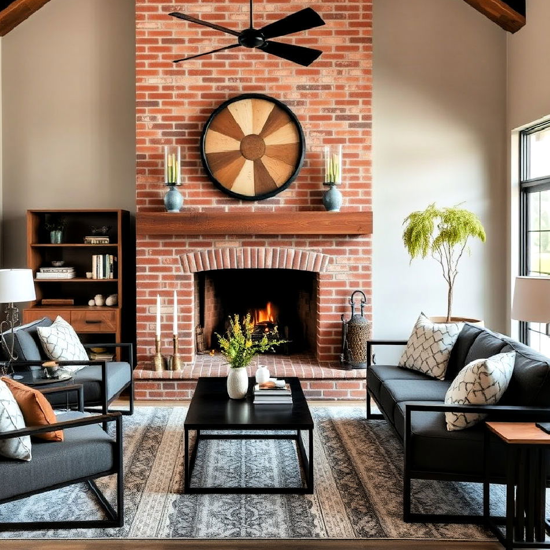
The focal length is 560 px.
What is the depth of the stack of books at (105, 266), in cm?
545.3
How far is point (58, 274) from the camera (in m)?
5.391
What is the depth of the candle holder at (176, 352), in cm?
511.3
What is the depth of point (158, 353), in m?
5.109
